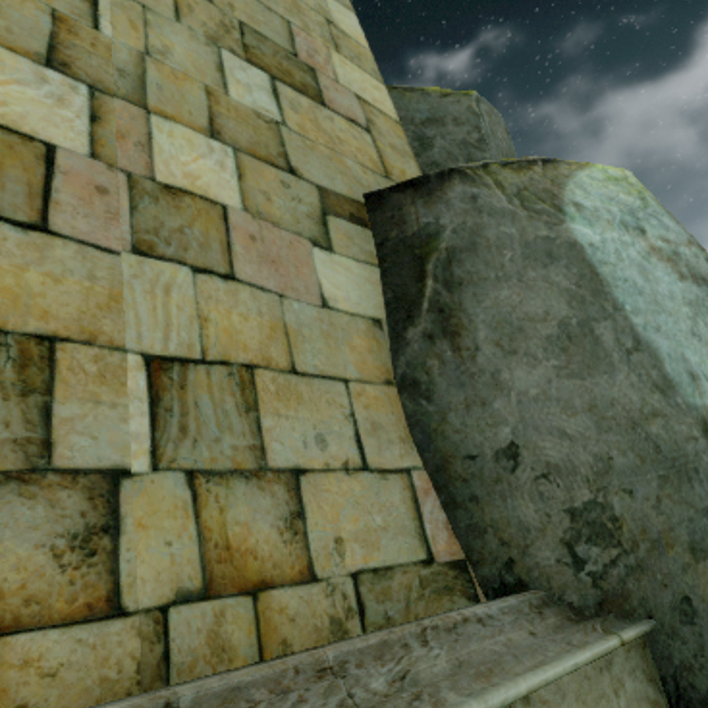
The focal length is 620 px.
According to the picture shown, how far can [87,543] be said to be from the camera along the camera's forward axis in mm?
1423

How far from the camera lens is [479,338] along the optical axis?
8.53 feet

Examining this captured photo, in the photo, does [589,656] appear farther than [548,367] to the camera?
No

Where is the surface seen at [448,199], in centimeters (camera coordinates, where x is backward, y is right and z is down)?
(-286, 46, -74)

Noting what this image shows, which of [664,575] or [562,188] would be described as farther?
[562,188]

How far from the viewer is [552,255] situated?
2.83 meters

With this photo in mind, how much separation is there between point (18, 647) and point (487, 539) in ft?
5.13

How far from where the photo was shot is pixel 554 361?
263 cm

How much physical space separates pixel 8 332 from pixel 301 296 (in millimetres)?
1042

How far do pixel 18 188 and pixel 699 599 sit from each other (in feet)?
9.04

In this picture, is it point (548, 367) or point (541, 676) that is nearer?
point (541, 676)

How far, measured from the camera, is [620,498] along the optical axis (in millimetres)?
2497

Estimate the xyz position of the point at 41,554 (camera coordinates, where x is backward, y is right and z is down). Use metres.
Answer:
(-1.35, -0.63, 0.40)

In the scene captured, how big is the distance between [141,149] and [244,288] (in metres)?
0.58

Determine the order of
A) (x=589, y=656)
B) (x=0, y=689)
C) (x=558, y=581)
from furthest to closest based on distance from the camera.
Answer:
(x=558, y=581)
(x=589, y=656)
(x=0, y=689)

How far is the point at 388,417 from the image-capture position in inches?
92.9

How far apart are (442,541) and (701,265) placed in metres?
2.02

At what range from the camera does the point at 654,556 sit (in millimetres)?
2458

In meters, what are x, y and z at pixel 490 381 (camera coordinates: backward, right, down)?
(-2.55, 0.57, 0.10)

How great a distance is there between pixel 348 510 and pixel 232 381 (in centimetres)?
55

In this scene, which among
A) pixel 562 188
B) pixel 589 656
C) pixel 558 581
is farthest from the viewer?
pixel 562 188

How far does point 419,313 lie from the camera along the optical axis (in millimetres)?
2607

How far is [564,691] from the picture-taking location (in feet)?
6.14
